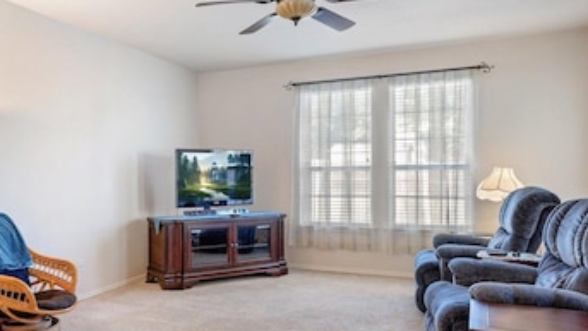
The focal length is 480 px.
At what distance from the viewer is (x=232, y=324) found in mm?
3713

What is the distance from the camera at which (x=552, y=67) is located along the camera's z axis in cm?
538

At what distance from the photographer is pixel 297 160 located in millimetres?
6031

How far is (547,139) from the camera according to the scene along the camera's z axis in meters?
5.39

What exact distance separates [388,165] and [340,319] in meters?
2.27

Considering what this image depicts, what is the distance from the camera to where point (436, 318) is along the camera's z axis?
2752 mm

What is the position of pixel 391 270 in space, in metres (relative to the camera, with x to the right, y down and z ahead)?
(1.07, 1.20, 5.72)

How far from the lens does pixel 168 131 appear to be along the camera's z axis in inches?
228

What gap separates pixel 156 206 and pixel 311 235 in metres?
1.92

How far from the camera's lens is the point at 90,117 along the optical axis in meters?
4.43

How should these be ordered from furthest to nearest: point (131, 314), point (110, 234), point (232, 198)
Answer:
point (232, 198), point (110, 234), point (131, 314)

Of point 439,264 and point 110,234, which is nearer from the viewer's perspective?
point 439,264

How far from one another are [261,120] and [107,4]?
111 inches

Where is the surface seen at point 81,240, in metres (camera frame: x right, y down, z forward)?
(-2.03, 0.72, 4.27)

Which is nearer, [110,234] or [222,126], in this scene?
[110,234]

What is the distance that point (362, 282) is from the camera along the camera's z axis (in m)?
5.38

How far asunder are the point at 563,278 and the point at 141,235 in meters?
3.94

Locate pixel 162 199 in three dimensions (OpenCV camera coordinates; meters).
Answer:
(-1.61, 0.41, 5.60)

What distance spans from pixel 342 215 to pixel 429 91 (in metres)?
1.68

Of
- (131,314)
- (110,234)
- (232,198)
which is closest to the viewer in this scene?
(131,314)

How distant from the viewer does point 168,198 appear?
18.8ft

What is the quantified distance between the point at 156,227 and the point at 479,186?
133 inches

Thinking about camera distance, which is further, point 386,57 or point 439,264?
point 386,57
